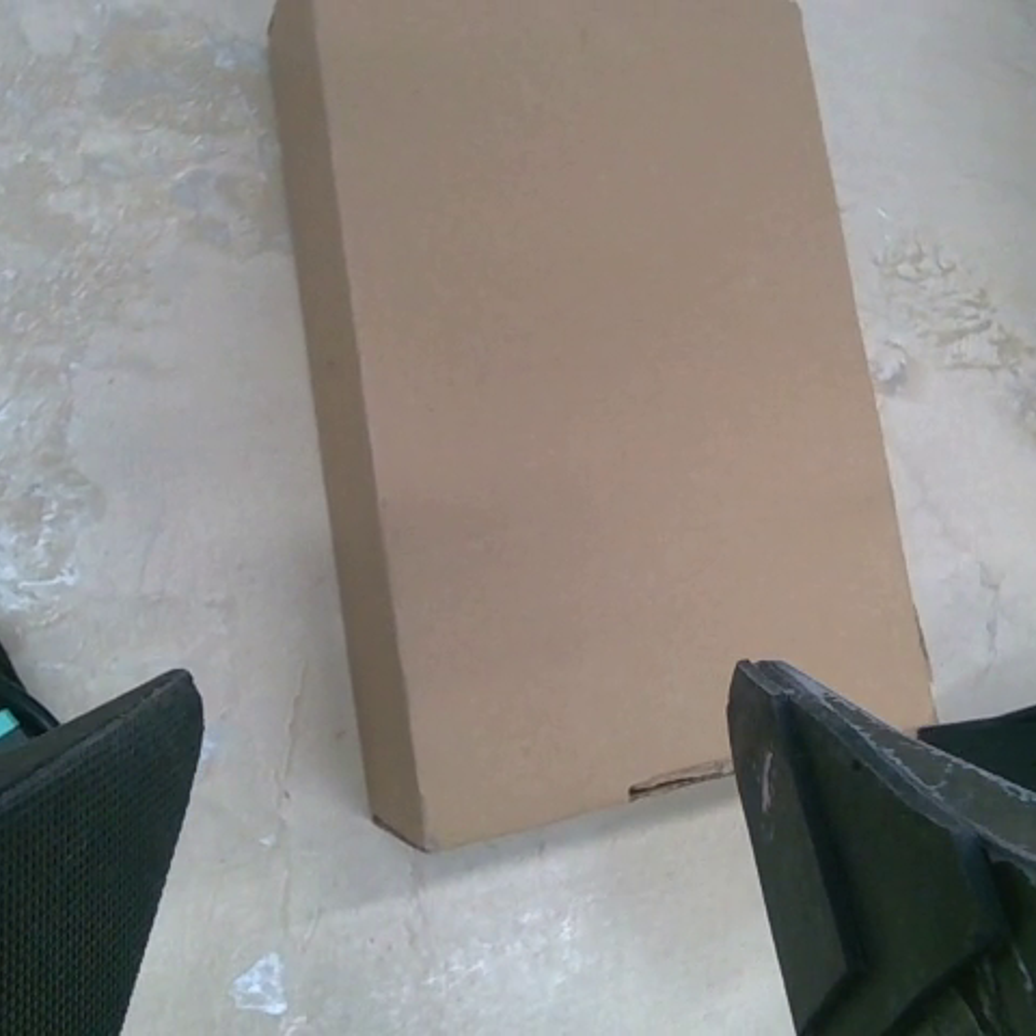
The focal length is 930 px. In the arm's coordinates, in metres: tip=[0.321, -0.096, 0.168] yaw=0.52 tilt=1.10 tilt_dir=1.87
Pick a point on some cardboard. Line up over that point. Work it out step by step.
Cardboard: pixel (611, 508)
Where the gripper would land: (301, 699)
Offset right in the image ≈ 0.076 m
Offset up in the image ≈ 0.054 m
Image right, in the arm's axes = (cos(yaw), sin(yaw)) = (cos(0.52), sin(0.52)) = (0.868, 0.497)
Image up, in the arm's axes = (-sin(yaw), cos(yaw)) = (-0.497, 0.868)
Move = offset right · image right + offset up · image up = 0.076 · (0.868, 0.497) + 0.054 · (-0.497, 0.868) = (0.039, 0.085) m
Target = tip + move = (0.321, -0.096) + (0.039, 0.085) = (0.360, -0.011) m
Length of the move = √(0.039² + 0.085²) = 0.094 m
Already lined up (within 0.02 m)? 0.094 ≥ 0.02, so no
